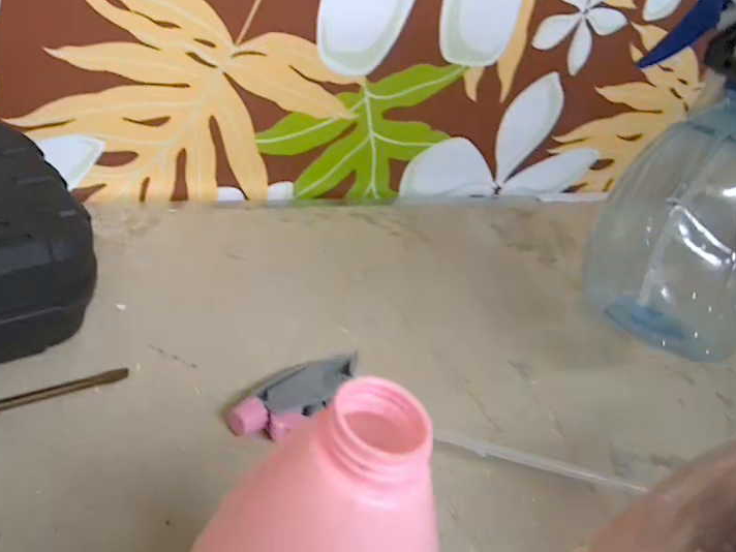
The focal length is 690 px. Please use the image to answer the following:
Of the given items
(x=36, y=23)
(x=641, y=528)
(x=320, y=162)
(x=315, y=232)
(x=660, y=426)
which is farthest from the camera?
(x=320, y=162)

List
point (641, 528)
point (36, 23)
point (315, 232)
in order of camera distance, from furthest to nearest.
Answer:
point (315, 232)
point (36, 23)
point (641, 528)

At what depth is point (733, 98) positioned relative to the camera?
393 millimetres

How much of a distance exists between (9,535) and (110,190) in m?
0.29

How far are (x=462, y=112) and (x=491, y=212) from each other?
0.283 feet

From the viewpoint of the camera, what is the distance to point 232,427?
34.8cm

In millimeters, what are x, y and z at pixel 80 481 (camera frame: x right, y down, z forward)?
(-129, 85, 296)

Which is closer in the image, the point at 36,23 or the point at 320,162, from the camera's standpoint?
the point at 36,23

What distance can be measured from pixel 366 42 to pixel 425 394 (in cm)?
26.2

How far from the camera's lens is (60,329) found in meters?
0.33

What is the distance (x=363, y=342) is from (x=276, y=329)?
2.15 inches

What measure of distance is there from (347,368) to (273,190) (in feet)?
0.74

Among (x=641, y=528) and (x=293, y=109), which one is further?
(x=293, y=109)

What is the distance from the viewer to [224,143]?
0.53 m

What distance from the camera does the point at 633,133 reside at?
2.515ft

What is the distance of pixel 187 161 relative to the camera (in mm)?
518

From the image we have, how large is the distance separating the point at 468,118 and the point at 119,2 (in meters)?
0.33

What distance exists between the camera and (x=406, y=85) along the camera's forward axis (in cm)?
58.2

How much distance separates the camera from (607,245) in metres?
0.43

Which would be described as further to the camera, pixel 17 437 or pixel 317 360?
pixel 317 360

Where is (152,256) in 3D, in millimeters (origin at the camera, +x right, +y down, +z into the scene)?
(-142, -12, 433)

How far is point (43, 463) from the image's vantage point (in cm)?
29.6

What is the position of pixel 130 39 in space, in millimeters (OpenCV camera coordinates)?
(-162, -151, 441)
